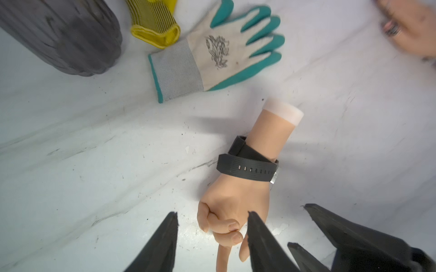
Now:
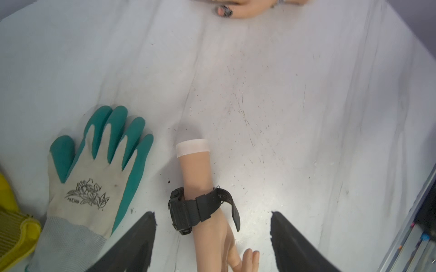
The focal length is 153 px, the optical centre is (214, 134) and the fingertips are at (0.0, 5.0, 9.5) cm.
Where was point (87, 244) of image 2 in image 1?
[189, 80]
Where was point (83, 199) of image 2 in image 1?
[212, 50]
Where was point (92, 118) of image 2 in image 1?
[260, 6]
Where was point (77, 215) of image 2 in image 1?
[200, 56]
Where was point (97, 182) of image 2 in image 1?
[229, 49]
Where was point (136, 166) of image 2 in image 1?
[258, 64]
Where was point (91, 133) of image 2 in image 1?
[252, 15]
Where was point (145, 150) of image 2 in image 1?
[269, 61]
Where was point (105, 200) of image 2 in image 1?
[224, 65]
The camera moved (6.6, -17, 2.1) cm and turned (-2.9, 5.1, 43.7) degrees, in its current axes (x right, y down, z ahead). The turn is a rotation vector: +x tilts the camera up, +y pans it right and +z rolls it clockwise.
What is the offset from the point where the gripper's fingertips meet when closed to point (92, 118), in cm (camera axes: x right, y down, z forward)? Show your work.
Same point in image 1: (260, 6)
Lens distortion: small
With the camera's turn undone = (260, 6) rotated by (2.9, -5.1, -43.7) degrees = (140, 1)
Disparity in y = 1 - 118 = -117 px
Pixels from centre = 1 - 134 = -133 px
Depth = (focal length * move down - pixels from centre * move ahead) / disparity = (153 * (-17) - (-133) * 2.1) / (-117) = (-2601 - (-279.3)) / (-117) = -2321.7 / (-117) = 19.8 cm
Right of the camera: about -15.8 cm
Down from the camera: about -1.8 cm
Offset = (right, down, depth) - fingertips = (-15.8, -1.8, 19.8) - (0.0, 5.0, 9.5) = (-15.8, -6.8, 10.3) cm
If I closed now, would that point be between the fingertips? no
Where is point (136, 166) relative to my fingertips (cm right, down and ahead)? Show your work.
Same point in image 1: (258, 64)
Lens distortion: small
With the camera's turn undone = (258, 64) rotated by (2.9, -5.1, -43.7) degrees = (182, 49)
Disparity in y = 49 - 166 = -117 px
Pixels from centre = 49 - 134 = -85 px
Depth = (focal length * move down - pixels from centre * move ahead) / disparity = (153 * (-17) - (-85) * 2.1) / (-117) = (-2601 - (-178.5)) / (-117) = -2422.5 / (-117) = 20.7 cm
Right of the camera: about -10.5 cm
Down from the camera: about 4.0 cm
Offset = (right, down, depth) - fingertips = (-10.5, 4.0, 20.7) - (0.0, 5.0, 9.5) = (-10.5, -1.0, 11.2) cm
If I closed now, would that point be between the fingertips? no
